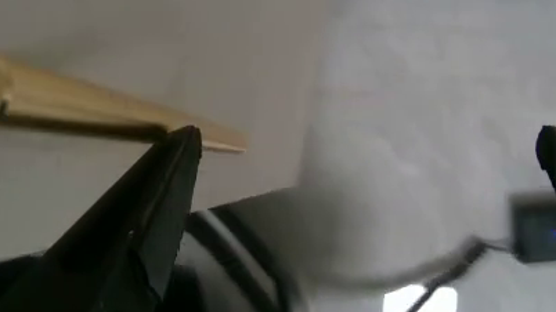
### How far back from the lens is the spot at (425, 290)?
I'd say 30.4 in.

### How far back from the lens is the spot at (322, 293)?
I'd say 31.6 in.

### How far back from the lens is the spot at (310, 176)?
I'd say 31.8 in.

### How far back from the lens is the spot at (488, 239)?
I'd say 29.8 in.

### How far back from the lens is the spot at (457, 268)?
I'd say 30.1 in.

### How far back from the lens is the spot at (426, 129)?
I'd say 30.7 in.

